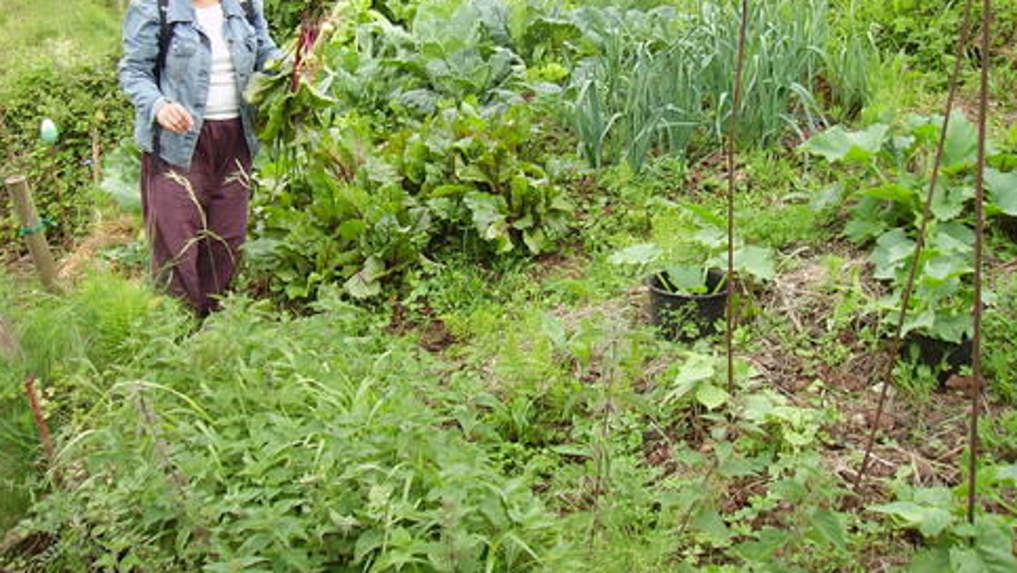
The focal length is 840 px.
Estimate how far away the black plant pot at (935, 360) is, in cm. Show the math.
Opposite edges: (899, 355), (970, 355)
Physical size ~ 19.6 cm
Size in pixels = 970 - 899 = 71 px
Distance = focal length * physical size / size in pixels = 840 * 19.6 / 71 = 231.9 cm
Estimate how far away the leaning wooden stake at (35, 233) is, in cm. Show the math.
Opposite edges: (13, 174), (53, 291)
Physical size ~ 41.2 cm
Size in pixels = sqrt((53 - 13)**2 + (291 - 174)**2) = 124 px
Distance = focal length * physical size / size in pixels = 840 * 41.2 / 124 = 279.1 cm
